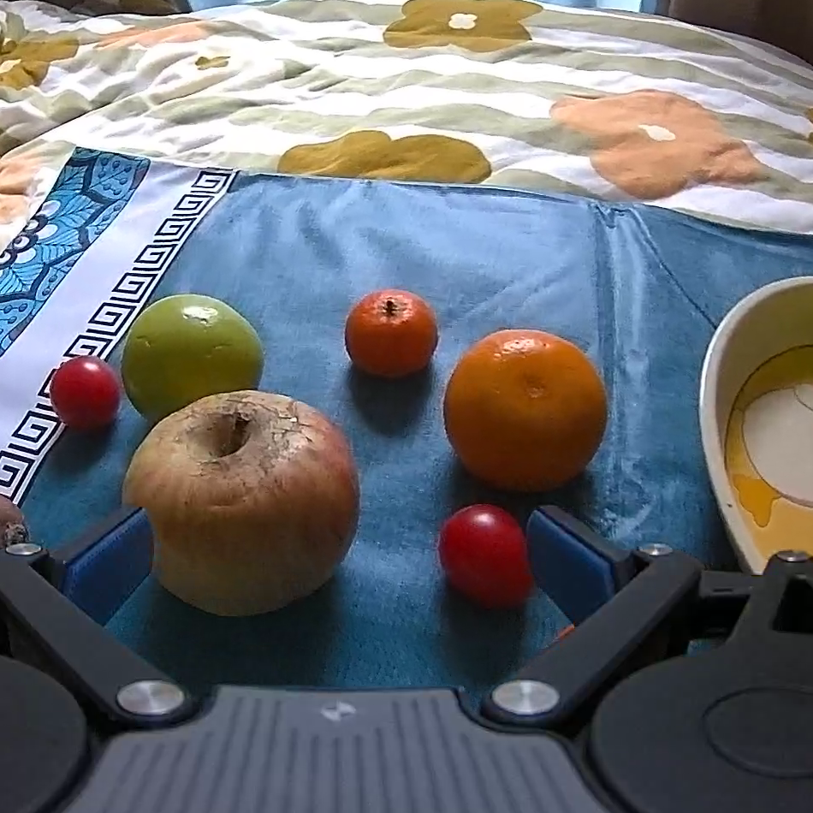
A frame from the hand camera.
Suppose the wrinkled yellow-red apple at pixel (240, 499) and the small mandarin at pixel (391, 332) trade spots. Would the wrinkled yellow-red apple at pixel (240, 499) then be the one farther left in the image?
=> no
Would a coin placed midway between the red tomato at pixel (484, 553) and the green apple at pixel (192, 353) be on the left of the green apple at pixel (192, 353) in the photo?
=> no
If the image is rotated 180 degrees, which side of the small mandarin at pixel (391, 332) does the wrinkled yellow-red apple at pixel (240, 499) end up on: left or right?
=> right
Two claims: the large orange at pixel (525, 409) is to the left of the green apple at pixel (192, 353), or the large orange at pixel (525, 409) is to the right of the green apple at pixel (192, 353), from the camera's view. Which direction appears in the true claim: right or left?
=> right
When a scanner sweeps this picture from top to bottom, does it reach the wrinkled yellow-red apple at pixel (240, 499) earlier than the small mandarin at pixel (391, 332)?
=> no
